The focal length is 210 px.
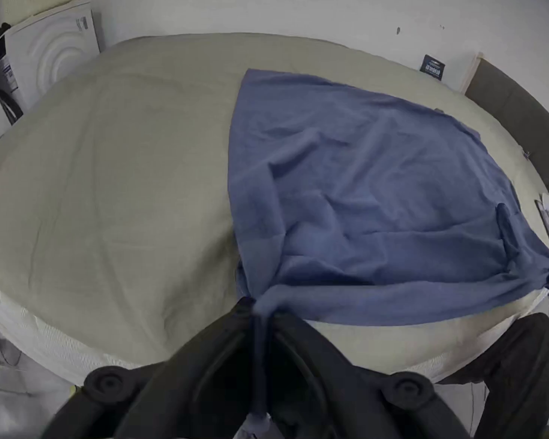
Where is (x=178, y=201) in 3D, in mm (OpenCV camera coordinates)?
(-92, -17, 189)

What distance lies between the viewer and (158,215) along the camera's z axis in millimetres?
179

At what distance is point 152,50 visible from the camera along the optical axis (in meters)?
0.49

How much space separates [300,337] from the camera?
0.07 meters

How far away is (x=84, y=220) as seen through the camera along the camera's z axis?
0.17 meters

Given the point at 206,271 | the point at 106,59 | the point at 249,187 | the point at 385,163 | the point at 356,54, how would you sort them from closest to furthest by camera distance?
1. the point at 206,271
2. the point at 249,187
3. the point at 385,163
4. the point at 106,59
5. the point at 356,54

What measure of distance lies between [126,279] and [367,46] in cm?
128.3

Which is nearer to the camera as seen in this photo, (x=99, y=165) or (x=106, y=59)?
(x=99, y=165)

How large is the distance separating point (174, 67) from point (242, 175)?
0.40 m

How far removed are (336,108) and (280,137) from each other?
12.0cm

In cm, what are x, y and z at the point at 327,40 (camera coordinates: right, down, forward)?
(27.9, -86.9, 77.7)

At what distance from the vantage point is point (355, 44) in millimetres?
780

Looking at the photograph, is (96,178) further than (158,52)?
No

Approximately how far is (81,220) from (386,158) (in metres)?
0.37

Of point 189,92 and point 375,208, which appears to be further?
point 189,92

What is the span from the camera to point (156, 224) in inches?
6.87

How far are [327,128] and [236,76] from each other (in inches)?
9.22

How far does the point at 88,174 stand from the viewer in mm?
194

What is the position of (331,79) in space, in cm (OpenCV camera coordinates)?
(13.2, -30.8, 39.6)

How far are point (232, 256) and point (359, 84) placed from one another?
0.49 meters

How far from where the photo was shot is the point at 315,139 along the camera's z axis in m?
0.24

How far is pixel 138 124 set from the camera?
247mm

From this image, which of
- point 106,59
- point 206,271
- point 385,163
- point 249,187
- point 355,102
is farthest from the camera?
point 106,59
